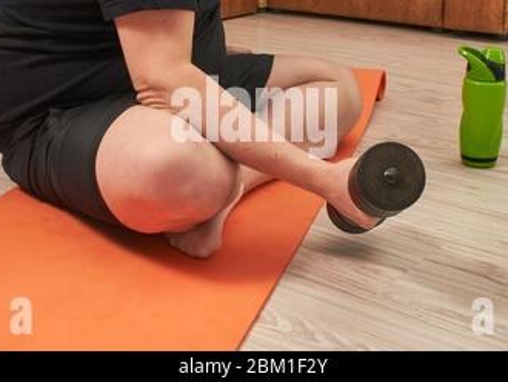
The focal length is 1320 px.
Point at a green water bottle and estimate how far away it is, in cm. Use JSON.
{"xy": [482, 107], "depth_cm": 267.4}
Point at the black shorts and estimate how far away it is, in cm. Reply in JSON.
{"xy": [80, 134], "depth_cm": 226.1}
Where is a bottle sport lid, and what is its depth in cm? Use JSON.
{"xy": [485, 63], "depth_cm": 267.1}
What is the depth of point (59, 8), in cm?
228.7
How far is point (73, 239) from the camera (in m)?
2.344
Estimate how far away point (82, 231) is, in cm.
237.5
